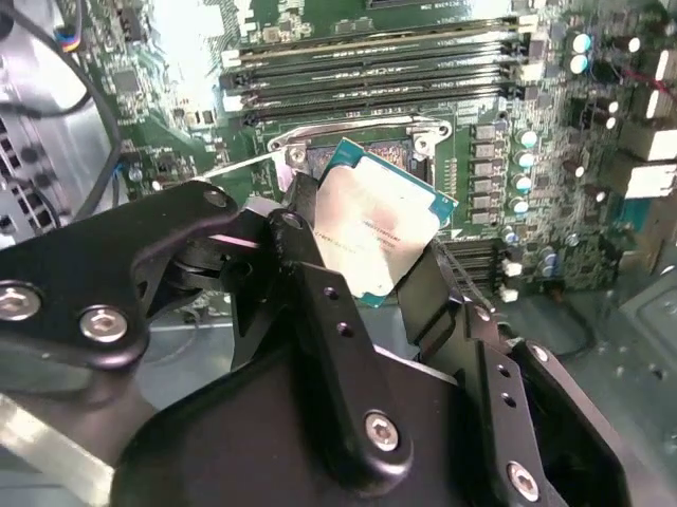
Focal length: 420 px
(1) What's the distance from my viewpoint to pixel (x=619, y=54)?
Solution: Approximately 209 millimeters.
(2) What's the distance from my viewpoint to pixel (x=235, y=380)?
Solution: Approximately 68 millimeters.
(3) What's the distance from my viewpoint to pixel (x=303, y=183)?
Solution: Approximately 139 millimeters.
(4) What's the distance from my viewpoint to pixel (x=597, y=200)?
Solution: Approximately 238 millimeters.
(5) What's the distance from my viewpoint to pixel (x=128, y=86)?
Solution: Approximately 226 millimeters.
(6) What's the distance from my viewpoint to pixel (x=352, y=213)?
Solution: Approximately 140 millimeters.
